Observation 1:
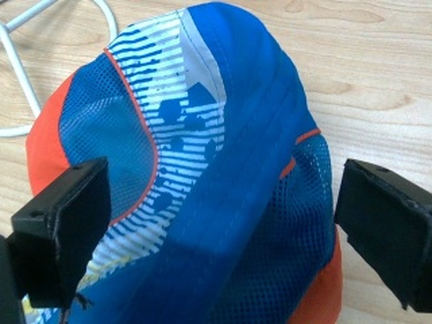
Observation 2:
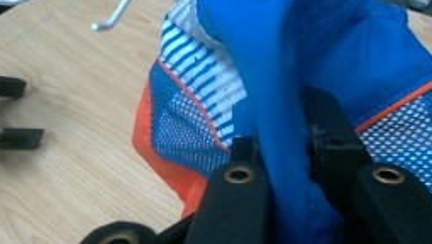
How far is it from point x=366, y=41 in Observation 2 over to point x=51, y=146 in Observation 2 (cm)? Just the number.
38.4
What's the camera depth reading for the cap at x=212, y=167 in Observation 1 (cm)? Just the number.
8.6
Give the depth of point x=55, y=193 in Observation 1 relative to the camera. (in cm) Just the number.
7.1
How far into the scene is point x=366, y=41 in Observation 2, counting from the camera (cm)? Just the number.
12.1
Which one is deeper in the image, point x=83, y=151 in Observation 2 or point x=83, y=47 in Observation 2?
point x=83, y=47 in Observation 2
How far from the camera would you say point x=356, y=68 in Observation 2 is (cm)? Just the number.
11.7
